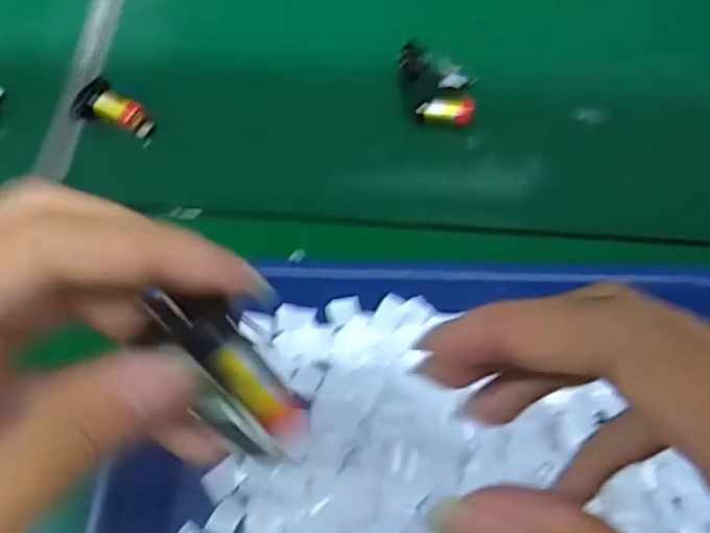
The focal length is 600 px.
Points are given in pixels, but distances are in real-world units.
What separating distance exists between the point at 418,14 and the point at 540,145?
25.2cm

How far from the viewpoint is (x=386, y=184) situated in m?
0.84

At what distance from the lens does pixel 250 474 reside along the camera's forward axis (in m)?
0.31

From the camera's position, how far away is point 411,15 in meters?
0.80

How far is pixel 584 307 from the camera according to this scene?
122 mm

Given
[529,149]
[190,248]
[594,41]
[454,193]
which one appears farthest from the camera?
[454,193]

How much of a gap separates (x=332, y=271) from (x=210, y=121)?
0.55m

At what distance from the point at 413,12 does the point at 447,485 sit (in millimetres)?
677

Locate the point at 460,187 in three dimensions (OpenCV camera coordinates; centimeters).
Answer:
(14.2, -10.5, 79.7)

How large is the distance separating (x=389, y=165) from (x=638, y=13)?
0.34 metres

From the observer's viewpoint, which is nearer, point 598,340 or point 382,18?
point 598,340

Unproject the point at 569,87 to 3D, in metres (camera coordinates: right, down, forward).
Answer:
(0.244, -0.204, 0.679)

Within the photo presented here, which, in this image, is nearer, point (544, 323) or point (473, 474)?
point (544, 323)

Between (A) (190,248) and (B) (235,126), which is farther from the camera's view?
(B) (235,126)

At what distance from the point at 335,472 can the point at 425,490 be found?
4.6cm

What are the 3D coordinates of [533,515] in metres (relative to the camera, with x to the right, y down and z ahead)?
(0.035, 0.049, 0.118)

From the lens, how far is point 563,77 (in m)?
0.69

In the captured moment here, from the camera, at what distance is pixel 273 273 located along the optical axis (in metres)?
0.34

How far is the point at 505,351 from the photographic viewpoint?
12.8 cm

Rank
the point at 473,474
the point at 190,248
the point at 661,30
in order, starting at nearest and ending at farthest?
the point at 190,248 → the point at 473,474 → the point at 661,30

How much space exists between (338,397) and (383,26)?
24.92 inches

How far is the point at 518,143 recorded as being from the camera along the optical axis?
73.2cm

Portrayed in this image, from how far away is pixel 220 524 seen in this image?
29.7 centimetres
